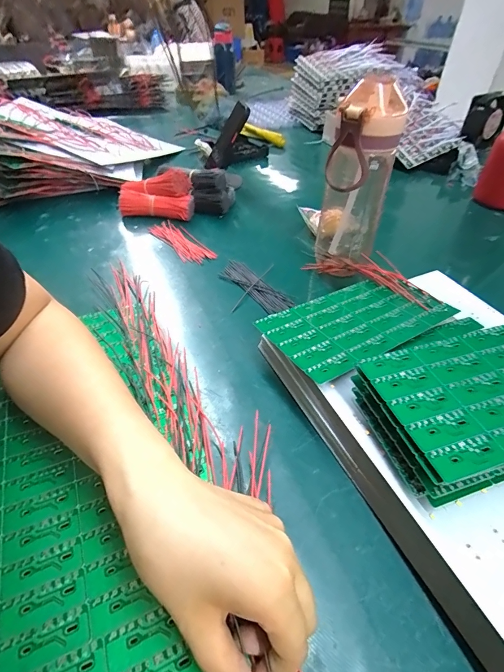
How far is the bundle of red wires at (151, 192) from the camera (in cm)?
60.0
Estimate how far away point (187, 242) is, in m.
0.542
